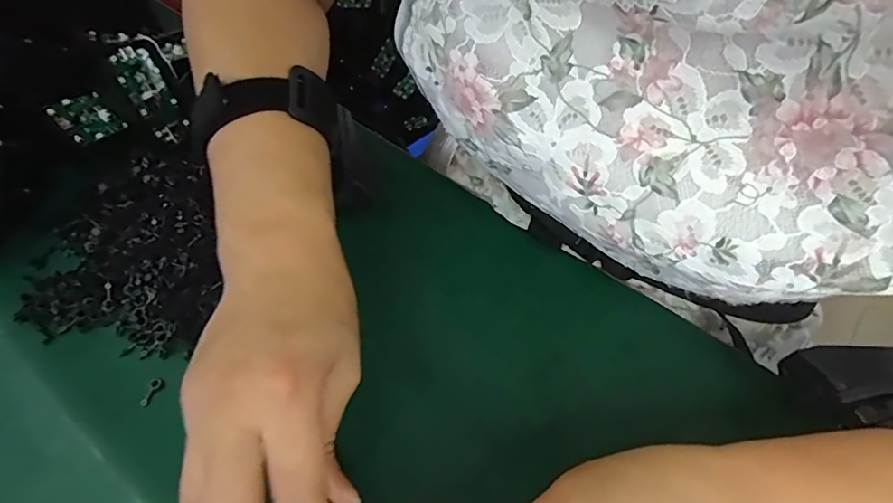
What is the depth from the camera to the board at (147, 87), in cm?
34.9
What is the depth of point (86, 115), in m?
0.341
